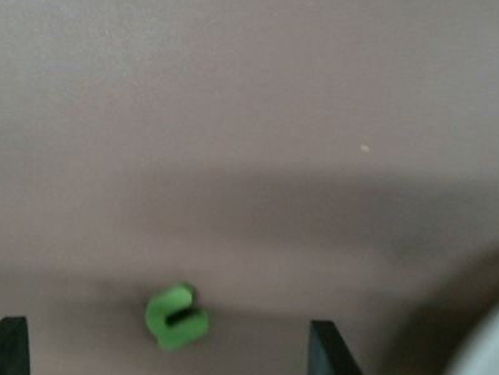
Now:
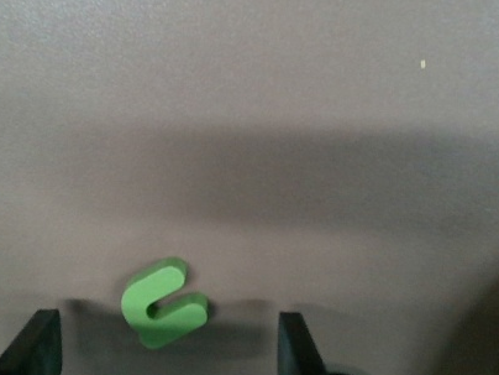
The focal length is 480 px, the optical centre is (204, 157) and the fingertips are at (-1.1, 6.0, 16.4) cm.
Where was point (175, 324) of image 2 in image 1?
[186, 332]
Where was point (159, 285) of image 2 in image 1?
[173, 302]
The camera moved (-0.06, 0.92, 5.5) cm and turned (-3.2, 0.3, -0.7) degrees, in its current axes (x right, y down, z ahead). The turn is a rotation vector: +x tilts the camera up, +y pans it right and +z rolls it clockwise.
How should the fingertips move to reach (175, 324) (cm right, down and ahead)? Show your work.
Match in image 1: (186, 332)
Lens distortion: small
Corrected for the turn = (186, 332) rotated by (3.2, -0.3, 0.7) degrees = (182, 302)
Parallax in y = 302 - 324 = -22 px
Pixels from centre = 302 - 157 = 145 px
Depth = (focal length * move down - pixels from centre * move ahead) / parallax = (480 * 0.92 - 145 * 5.5) / (-22) = (441.6 - 797.5) / (-22) = -355.9 / (-22) = 16.2 cm
Right of the camera = (x - centre x) * depth / focal length = (175 - 204) * 16.2 / 480 = -1.0 cm
Down from the camera = (y - centre y) * depth / focal length = (324 - 157) * 16.2 / 480 = 5.6 cm
From the fingertips = (right, down, depth) - fingertips = (-1.0, 5.6, 16.2) - (-1.1, 6.0, 16.4) = (0.1, -0.4, -0.2) cm
Between the fingers? yes
